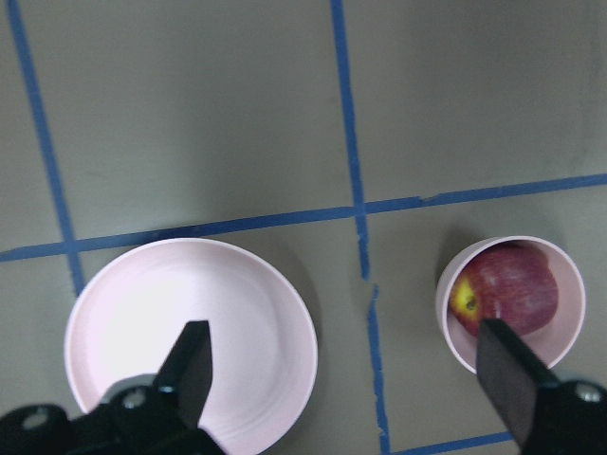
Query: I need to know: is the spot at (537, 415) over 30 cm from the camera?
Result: no
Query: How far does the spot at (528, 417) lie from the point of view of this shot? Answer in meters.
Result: around 0.109 m
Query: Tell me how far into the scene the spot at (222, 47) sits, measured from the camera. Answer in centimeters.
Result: around 34.9 cm
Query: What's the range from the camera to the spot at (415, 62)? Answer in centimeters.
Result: around 36.6 cm
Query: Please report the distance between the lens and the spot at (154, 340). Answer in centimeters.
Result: around 37.6 cm
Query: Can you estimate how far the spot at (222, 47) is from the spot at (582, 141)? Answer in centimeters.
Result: around 32.1 cm
